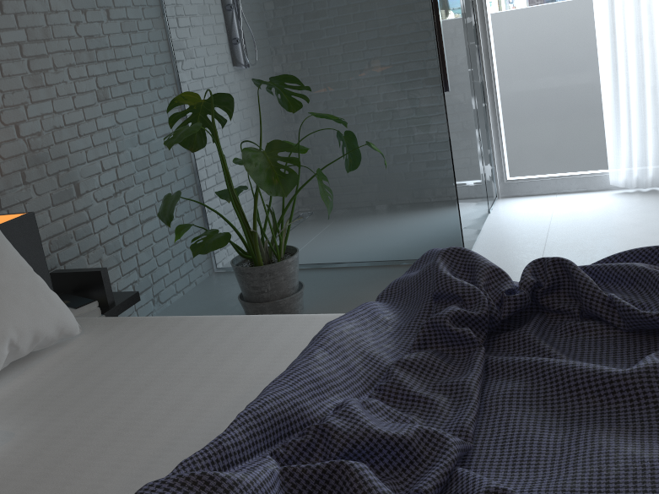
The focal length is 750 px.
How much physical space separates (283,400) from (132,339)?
104cm

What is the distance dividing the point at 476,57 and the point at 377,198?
1.25 m

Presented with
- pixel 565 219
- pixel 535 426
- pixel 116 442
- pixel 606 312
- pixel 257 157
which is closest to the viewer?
pixel 535 426

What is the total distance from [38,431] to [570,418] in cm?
114

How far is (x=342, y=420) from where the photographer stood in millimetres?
1204

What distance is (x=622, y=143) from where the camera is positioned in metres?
4.31

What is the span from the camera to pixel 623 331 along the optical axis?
1.46m

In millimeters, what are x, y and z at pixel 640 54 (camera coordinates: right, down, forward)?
(1726, -1066, 4090)

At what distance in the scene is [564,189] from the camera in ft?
15.0

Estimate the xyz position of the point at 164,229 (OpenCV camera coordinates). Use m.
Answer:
(-0.83, -0.09, 3.73)

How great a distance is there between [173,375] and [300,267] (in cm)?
214

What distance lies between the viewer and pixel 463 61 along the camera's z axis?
3.95 metres

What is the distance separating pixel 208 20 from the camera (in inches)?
146

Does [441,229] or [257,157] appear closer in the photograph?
[257,157]

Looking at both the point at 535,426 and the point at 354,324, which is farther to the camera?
the point at 354,324

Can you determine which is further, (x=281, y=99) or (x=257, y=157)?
(x=281, y=99)

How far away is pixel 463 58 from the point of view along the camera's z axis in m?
3.96

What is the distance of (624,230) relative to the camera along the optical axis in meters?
3.73

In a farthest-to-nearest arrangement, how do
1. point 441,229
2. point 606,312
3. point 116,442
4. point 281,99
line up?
point 441,229 > point 281,99 > point 116,442 > point 606,312

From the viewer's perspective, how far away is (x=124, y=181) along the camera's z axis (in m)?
3.43

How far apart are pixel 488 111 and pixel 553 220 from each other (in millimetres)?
869

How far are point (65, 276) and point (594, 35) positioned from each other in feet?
10.5

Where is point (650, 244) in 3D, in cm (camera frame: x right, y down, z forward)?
(148, -2, 348)
